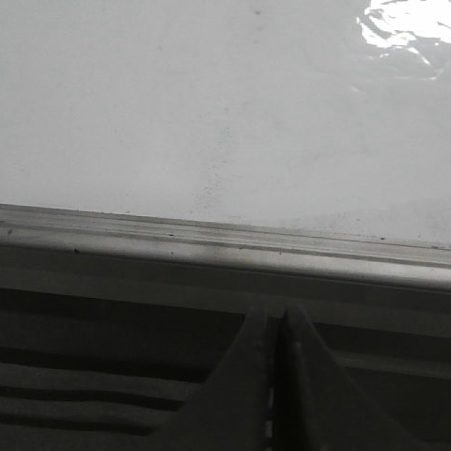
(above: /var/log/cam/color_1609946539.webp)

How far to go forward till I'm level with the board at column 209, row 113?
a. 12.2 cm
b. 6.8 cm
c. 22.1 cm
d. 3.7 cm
a
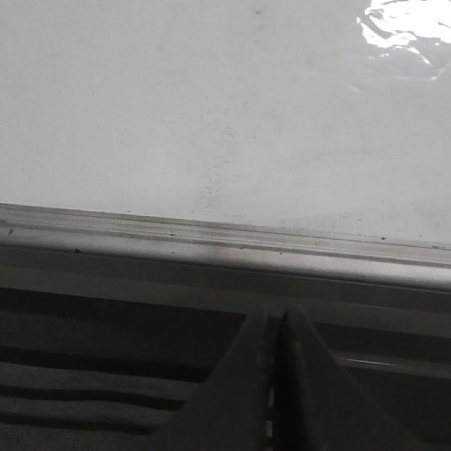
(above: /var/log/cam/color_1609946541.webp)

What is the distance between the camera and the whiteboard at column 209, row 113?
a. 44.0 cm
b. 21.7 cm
b
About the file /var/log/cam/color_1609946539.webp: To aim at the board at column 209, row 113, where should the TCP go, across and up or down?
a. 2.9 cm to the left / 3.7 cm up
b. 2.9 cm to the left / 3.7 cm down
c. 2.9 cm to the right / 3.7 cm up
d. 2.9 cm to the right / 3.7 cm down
a
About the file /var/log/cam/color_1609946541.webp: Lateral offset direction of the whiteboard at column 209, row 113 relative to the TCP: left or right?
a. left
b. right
a
